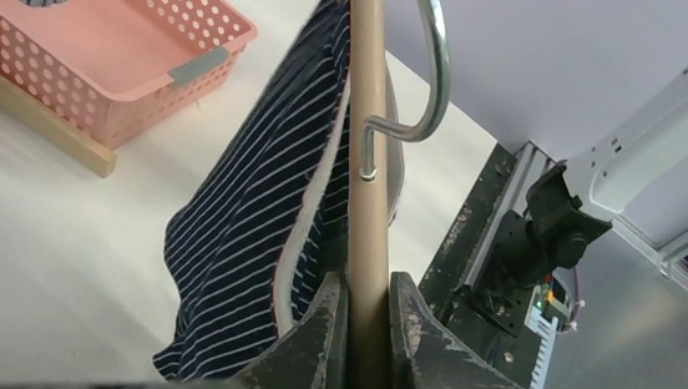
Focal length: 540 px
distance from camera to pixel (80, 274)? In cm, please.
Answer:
42.3 centimeters
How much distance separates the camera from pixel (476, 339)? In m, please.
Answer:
0.556 meters
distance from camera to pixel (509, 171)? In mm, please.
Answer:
815 millimeters
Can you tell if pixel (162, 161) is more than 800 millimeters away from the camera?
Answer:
No
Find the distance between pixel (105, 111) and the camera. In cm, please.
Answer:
44.5 centimeters
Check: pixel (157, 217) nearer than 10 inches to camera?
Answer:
No
